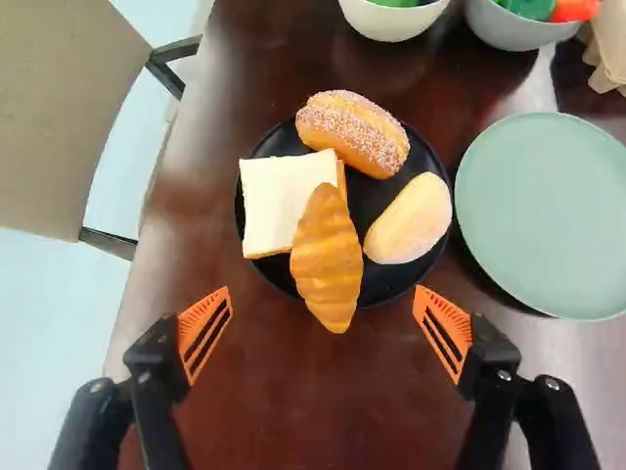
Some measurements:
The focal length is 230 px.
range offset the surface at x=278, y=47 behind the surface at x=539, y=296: 9 centimeters
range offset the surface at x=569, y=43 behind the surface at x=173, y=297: 6 centimeters
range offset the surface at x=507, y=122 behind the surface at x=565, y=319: 5 centimeters
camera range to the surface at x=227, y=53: 35 centimeters
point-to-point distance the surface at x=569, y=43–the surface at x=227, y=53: 53 centimeters
